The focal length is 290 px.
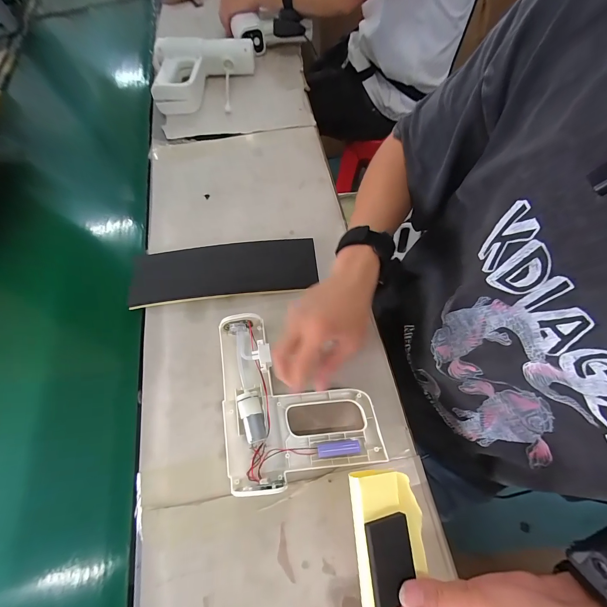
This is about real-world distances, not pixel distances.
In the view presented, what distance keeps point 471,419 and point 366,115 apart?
0.88m

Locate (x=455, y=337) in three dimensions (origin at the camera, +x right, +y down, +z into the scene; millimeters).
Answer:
(181, 42, 355)

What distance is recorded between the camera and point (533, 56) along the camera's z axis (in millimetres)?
208

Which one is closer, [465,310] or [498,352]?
[498,352]

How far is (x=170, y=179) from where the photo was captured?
55.6 cm

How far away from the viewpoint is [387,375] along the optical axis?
377 mm

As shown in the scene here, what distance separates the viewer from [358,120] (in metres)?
0.90

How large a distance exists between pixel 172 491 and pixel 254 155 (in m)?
0.59

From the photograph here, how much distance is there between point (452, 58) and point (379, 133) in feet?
0.80

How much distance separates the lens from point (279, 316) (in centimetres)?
43.9

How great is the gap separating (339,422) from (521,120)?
0.34 metres

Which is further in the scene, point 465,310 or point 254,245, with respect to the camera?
point 254,245

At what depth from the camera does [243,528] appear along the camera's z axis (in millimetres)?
326

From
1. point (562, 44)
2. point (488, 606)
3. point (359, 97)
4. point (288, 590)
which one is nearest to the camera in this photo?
point (562, 44)

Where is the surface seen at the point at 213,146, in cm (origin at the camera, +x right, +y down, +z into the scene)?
(-18.7, -32.0, 60.3)

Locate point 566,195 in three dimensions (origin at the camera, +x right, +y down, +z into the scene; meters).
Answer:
(0.170, -0.069, 0.197)

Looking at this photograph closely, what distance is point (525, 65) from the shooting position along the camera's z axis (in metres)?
0.21

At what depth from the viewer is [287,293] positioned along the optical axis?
1.483 ft

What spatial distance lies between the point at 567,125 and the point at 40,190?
172.4 centimetres

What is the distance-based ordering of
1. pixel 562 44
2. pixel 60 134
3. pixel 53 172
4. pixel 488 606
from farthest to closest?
pixel 53 172 → pixel 60 134 → pixel 488 606 → pixel 562 44

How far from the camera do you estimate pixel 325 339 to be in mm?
293

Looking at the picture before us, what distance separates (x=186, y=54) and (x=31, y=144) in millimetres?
885
